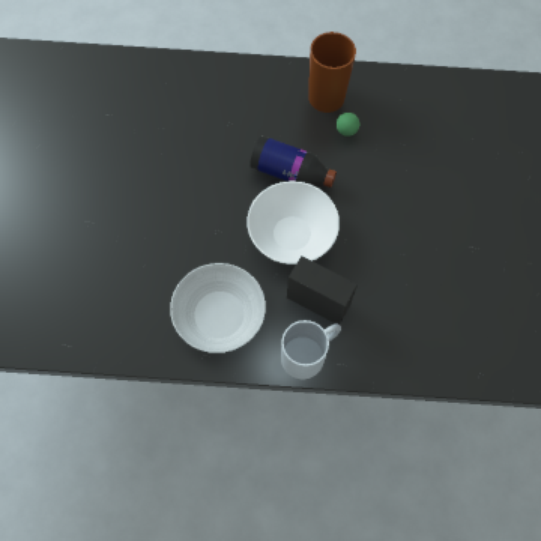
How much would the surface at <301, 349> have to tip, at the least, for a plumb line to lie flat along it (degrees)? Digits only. 90
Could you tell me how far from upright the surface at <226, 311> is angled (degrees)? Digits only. 90
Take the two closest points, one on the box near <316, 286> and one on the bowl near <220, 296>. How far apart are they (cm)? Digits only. 4.0
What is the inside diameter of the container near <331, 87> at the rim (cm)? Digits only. 7.3
